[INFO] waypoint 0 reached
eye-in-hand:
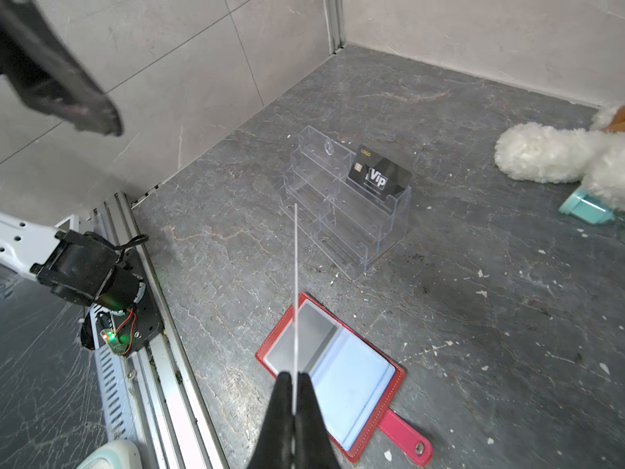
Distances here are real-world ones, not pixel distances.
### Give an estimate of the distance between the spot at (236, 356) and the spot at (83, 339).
roughly 294 millimetres

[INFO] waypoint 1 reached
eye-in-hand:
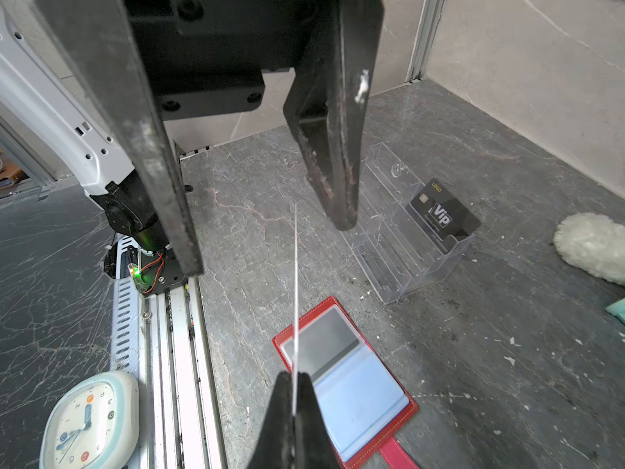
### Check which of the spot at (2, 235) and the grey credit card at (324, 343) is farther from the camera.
the spot at (2, 235)

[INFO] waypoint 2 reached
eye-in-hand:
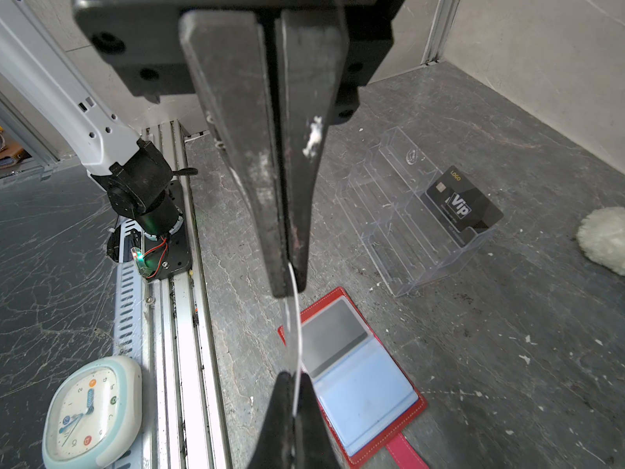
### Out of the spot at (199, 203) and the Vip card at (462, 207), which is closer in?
the Vip card at (462, 207)

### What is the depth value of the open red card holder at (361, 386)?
roughly 305 millimetres

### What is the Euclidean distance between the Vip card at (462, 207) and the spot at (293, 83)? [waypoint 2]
roughly 320 millimetres

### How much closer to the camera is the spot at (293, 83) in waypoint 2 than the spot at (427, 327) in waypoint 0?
254 millimetres

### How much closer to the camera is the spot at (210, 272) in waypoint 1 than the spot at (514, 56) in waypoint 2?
181 millimetres

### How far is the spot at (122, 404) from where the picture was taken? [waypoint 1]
roughly 281 millimetres

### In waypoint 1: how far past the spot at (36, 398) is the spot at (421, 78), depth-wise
roughly 483 millimetres

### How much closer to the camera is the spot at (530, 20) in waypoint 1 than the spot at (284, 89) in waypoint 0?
233 millimetres

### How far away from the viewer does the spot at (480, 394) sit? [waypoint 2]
roughly 308 millimetres

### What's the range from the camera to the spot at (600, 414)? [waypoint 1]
roughly 308 millimetres

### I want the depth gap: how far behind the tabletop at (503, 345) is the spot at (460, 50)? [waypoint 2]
roughly 375 millimetres

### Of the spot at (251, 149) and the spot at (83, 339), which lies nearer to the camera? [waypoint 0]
the spot at (83, 339)

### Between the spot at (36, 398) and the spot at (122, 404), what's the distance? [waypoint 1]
roughly 152 millimetres

